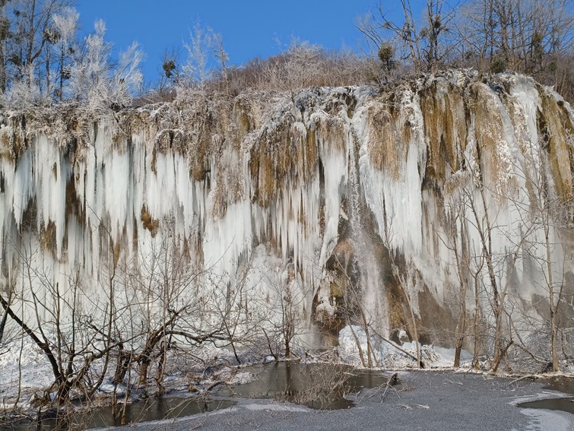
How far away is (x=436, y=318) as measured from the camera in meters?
11.9

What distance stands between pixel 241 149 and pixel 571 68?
1132 centimetres

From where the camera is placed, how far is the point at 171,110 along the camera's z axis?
15288 mm

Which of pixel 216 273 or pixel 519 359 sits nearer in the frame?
pixel 519 359

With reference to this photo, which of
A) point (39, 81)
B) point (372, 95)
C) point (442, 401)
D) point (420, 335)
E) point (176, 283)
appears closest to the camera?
point (442, 401)

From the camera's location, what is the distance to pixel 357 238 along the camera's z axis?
12.8 metres

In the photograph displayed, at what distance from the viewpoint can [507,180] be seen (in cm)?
1191

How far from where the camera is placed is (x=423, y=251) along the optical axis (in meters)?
12.2

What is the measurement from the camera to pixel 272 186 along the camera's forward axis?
13.9m

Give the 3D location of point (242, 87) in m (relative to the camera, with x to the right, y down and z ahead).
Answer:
(-1.34, -3.90, 16.88)

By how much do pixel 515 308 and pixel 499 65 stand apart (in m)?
6.24

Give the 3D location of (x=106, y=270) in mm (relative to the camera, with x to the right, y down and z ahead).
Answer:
(-4497, 1382, 13597)

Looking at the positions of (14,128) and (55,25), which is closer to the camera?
(14,128)

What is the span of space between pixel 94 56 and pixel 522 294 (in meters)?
14.9

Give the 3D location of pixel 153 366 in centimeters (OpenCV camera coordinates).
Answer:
(-228, 258, 933)

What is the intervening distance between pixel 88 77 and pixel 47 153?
3.80 meters

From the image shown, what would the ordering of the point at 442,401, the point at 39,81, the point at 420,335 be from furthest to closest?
the point at 39,81 → the point at 420,335 → the point at 442,401

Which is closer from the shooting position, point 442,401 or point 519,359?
point 442,401

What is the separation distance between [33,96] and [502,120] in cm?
1267

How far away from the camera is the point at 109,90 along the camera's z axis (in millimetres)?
16816

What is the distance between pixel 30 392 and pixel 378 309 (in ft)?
24.4

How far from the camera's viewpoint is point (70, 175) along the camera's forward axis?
14.7 m

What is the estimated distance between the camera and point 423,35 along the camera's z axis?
16187 millimetres
